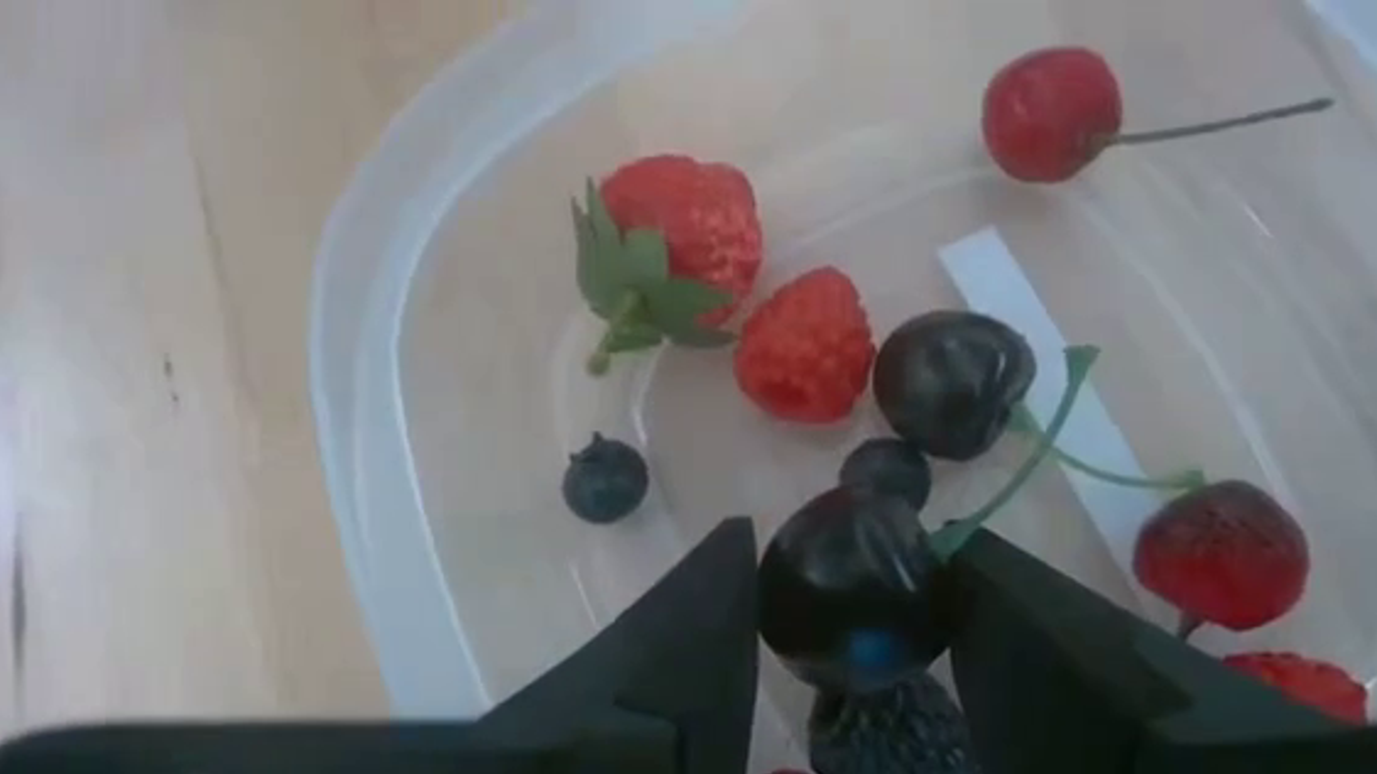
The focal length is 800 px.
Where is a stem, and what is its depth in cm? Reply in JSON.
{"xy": [1319, 106], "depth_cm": 15.2}
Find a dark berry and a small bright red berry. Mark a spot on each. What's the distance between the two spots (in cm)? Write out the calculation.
Dark berry: pixel (606, 473), depth ≈ 13.6 cm
Small bright red berry: pixel (807, 341), depth ≈ 13.0 cm
Offset in the image plane ≈ 4.0 cm
Depth offset = 13.6 − 13.0 = 0.6 cm
Straight-line distance = √(offset in the image plane² + depth offset²) = √(4.0² + 0.6²) = 4.0 cm
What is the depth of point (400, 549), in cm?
15.0
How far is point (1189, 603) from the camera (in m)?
0.127
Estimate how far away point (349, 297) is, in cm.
16.1
